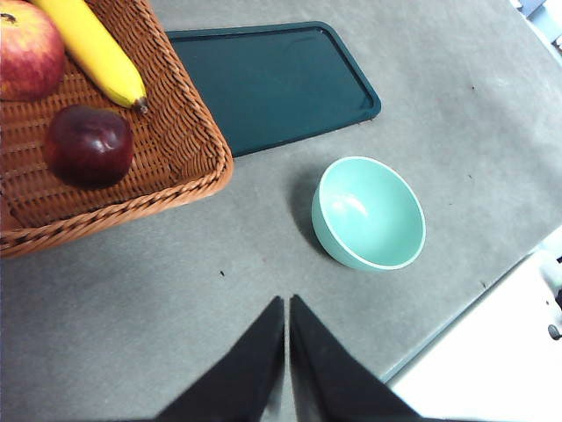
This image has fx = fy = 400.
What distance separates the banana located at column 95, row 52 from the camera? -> 13.4 inches.
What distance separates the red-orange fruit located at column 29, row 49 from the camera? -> 11.5 inches.
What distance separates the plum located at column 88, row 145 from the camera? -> 11.0 inches.
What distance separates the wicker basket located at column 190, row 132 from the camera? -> 13.8 inches.
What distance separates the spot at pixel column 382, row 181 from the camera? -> 17.2 inches.
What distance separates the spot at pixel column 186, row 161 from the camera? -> 14.0 inches.
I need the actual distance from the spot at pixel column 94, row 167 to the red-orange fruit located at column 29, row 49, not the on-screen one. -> 4.0 inches.
